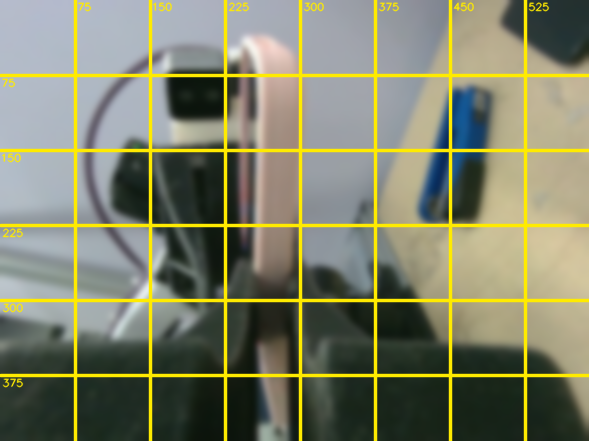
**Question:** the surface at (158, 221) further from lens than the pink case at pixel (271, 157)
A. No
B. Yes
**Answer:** B

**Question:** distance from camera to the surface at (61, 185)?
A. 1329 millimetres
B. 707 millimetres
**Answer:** B

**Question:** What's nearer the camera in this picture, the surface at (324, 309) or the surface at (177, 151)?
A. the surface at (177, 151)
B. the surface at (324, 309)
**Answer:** B

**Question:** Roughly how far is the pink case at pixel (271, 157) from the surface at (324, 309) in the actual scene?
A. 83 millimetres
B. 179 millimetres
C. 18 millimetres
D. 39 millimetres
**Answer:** D

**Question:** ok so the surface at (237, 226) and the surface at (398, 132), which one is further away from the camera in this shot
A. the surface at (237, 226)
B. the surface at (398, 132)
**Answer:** B

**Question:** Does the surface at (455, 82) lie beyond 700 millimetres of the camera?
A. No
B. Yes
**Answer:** A

